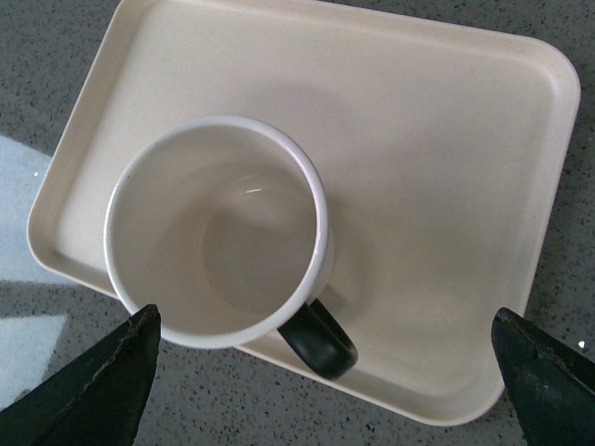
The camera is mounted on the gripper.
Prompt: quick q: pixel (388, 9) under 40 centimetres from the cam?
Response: yes

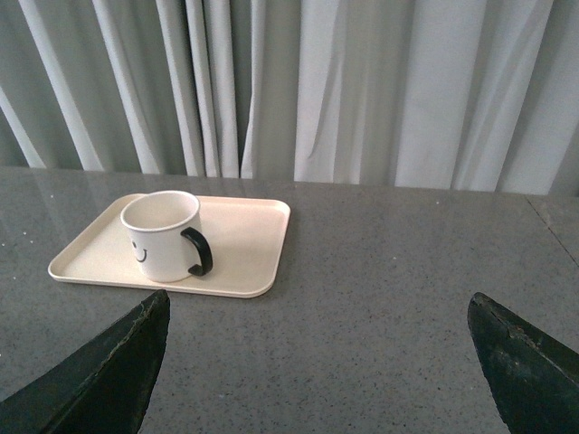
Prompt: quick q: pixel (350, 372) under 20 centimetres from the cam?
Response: no

